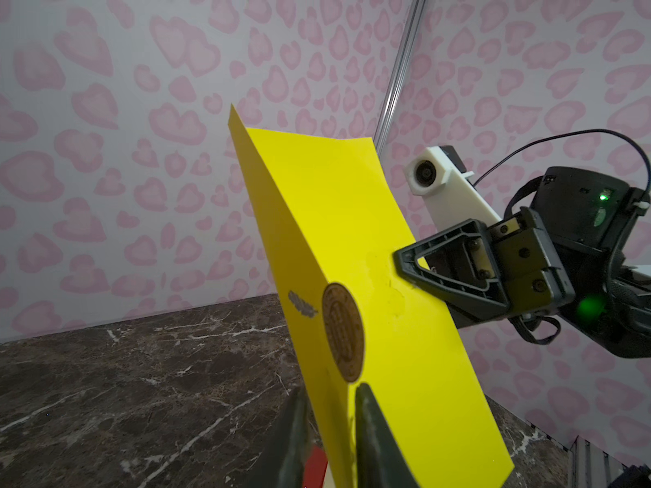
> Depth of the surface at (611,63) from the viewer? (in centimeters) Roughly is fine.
Somewhere near 55 centimeters.
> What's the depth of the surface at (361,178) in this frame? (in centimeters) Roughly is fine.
Roughly 17 centimeters from the viewpoint.
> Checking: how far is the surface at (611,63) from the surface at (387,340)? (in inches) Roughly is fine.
Best guess: 32 inches.
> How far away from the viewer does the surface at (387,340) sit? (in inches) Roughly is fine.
I'd say 5 inches.
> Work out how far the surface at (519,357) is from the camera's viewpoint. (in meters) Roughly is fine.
Close to 0.67 meters.
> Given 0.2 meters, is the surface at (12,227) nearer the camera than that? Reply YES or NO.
NO
